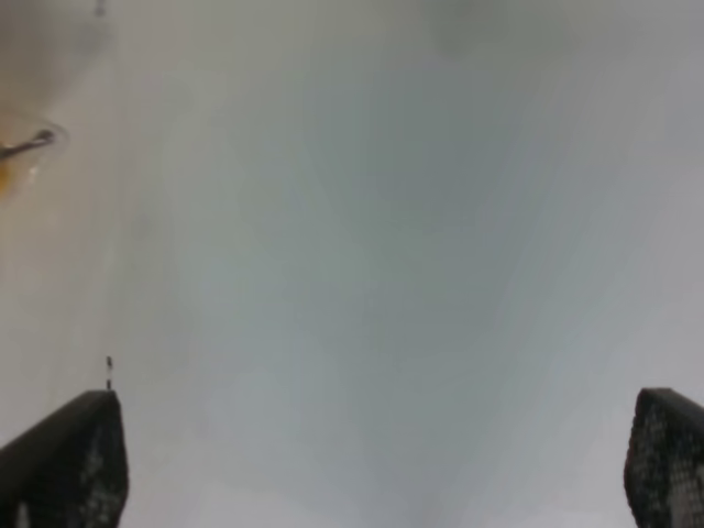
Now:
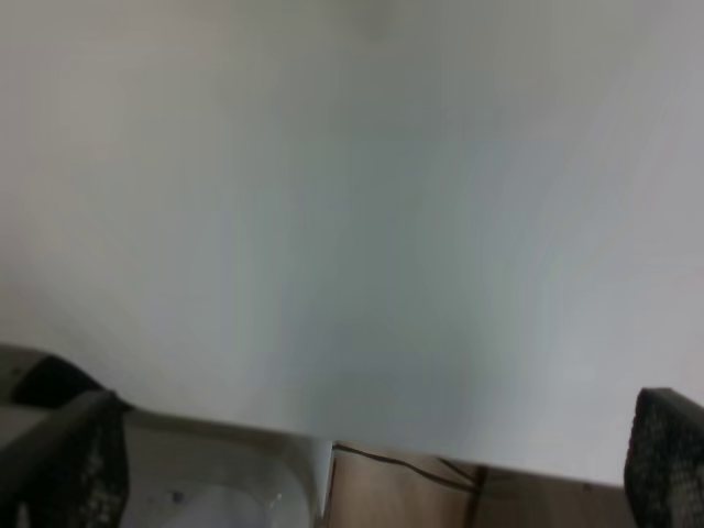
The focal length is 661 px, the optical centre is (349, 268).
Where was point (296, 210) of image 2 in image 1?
out of view
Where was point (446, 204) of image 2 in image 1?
out of view
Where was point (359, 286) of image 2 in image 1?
out of view
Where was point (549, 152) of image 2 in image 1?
out of view
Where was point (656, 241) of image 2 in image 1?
out of view
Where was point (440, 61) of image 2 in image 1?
out of view
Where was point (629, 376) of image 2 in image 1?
out of view
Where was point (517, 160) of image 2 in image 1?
out of view
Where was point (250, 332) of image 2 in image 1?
out of view
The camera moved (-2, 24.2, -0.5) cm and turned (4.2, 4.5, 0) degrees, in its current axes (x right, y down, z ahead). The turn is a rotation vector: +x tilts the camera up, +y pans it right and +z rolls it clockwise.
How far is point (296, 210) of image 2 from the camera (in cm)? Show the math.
Match in image 1: out of view, so can't triangulate
Depth: about 29.8 cm
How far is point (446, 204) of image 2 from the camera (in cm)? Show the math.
Match in image 1: out of view, so can't triangulate
Depth: about 29.1 cm
